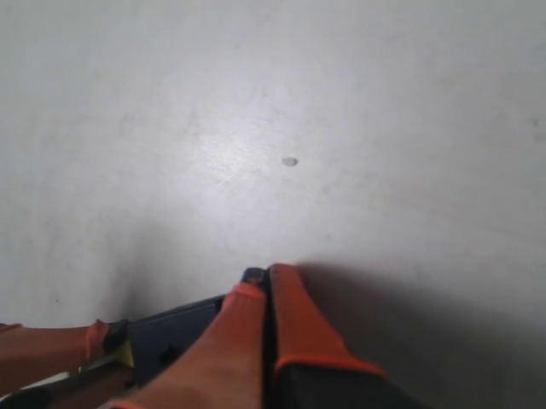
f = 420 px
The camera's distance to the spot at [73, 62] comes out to 21 cm.
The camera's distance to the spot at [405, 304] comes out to 10 cm.
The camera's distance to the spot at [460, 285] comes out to 9 cm.
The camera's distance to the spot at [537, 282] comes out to 8 cm.
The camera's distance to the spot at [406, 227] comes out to 10 cm.
